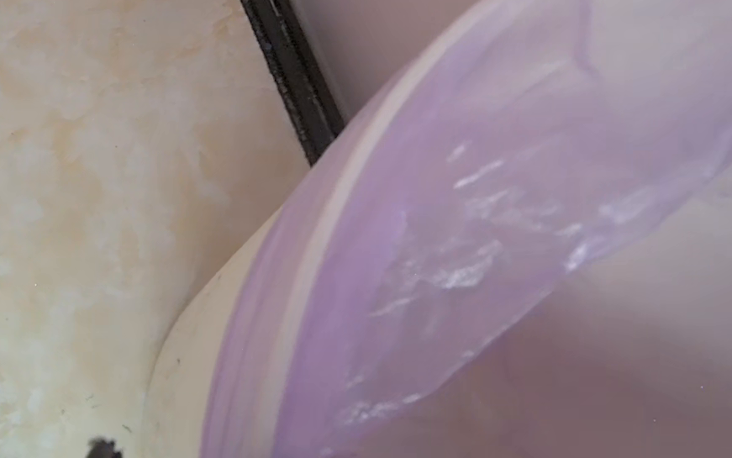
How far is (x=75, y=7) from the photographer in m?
0.366

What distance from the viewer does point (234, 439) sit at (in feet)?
0.277

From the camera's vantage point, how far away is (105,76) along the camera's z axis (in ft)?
1.210

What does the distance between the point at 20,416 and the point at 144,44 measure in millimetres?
252

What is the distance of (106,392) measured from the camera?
33.5 cm

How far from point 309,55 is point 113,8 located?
181 millimetres

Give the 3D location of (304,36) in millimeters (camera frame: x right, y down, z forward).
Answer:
(-55, -164, 508)

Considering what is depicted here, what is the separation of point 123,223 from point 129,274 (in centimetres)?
3.3

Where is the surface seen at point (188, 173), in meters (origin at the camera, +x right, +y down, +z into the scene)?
(-0.124, -0.036, 0.385)

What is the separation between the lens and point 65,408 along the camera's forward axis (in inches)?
12.67

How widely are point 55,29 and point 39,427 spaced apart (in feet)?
0.833

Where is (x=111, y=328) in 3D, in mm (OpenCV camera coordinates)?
(-161, 62, 342)

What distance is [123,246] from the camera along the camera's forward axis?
1.163 feet

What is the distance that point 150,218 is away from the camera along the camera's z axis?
1.203 ft

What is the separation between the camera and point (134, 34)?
15.14 inches

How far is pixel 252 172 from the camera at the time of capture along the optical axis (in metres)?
0.408
